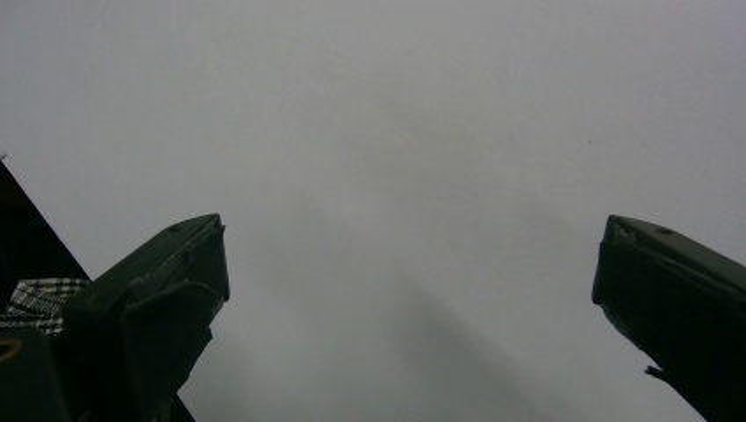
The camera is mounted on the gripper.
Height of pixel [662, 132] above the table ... 0.000 m
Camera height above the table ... 0.158 m
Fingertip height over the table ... 0.054 m
